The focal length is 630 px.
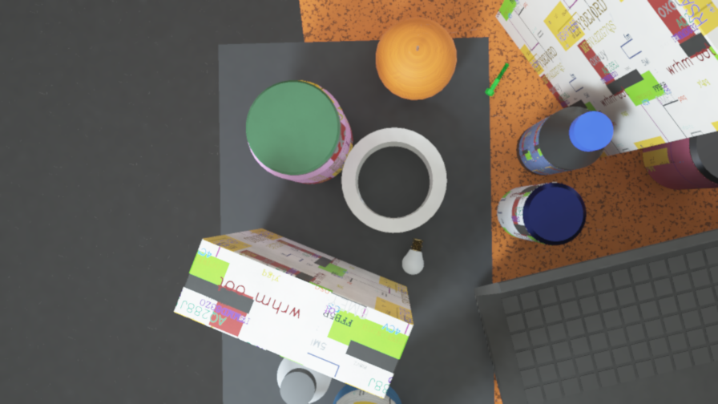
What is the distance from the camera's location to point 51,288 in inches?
64.45

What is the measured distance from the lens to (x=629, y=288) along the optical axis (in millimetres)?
634

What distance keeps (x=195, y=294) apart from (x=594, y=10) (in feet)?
1.176

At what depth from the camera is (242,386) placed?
66.7 cm

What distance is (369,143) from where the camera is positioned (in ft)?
2.012

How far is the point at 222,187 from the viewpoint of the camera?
2.196ft

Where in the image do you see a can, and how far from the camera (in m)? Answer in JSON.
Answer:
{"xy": [542, 213], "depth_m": 0.521}

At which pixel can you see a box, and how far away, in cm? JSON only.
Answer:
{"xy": [300, 306], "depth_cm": 45.3}

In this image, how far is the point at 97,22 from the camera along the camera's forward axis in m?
1.635

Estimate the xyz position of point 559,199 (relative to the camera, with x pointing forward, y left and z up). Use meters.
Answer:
(0.520, -0.167, 0.002)

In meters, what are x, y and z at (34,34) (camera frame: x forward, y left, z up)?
(1.644, 0.854, 0.439)

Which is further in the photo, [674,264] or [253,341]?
[674,264]

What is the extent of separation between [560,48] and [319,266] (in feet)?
0.950

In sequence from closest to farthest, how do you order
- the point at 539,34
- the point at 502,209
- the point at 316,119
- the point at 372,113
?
the point at 316,119 → the point at 539,34 → the point at 502,209 → the point at 372,113

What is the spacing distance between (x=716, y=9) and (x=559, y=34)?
7.31 inches

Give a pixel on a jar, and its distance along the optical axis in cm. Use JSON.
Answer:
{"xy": [299, 132], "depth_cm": 53.6}

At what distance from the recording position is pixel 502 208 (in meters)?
0.621

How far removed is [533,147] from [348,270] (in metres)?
0.209

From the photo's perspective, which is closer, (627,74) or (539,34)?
(627,74)

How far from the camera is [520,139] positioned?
2.109 ft
